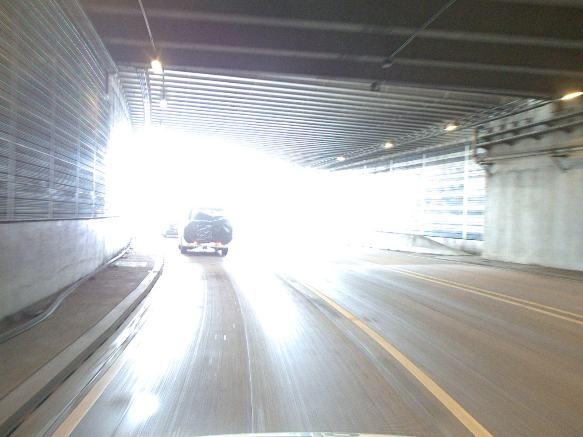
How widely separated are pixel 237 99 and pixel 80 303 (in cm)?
1206

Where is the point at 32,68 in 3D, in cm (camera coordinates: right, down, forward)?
(-378, -209, 853)

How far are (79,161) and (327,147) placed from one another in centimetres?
2186

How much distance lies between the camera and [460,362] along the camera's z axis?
6188 millimetres

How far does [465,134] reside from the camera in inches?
1012

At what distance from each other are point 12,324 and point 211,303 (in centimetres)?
363

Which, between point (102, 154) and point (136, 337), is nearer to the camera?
point (136, 337)

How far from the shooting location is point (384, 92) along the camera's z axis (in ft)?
59.3

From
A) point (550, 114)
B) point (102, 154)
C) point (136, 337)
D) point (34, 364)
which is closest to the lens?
point (34, 364)

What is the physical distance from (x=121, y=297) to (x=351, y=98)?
11609 millimetres

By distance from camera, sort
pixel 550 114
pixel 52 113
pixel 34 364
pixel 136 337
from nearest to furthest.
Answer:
pixel 34 364 → pixel 136 337 → pixel 52 113 → pixel 550 114

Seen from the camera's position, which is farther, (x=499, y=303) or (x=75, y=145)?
(x=75, y=145)

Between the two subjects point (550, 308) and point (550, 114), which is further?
point (550, 114)

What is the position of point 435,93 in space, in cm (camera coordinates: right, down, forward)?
(450, -372, 1845)

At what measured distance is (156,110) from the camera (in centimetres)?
2318

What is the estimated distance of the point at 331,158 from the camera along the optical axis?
3831 cm

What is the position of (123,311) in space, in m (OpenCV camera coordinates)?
(-2.54, 1.33, 8.84)

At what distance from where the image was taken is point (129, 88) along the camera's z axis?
19198 mm

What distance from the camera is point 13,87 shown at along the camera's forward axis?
7.73 metres

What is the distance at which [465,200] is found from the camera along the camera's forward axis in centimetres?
2616

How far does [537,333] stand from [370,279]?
6555 mm

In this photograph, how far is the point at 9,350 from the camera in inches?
243

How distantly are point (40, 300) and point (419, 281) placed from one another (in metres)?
8.47
